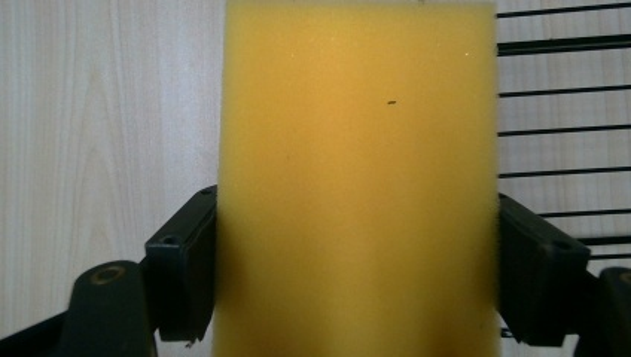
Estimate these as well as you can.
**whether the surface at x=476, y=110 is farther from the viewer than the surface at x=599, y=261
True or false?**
False.

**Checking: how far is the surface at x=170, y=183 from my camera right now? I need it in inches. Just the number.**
6.8

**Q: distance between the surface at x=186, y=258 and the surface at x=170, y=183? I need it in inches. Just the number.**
4.7

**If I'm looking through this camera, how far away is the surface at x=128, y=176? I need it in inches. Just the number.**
6.9

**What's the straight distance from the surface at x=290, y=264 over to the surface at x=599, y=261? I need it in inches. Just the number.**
7.1

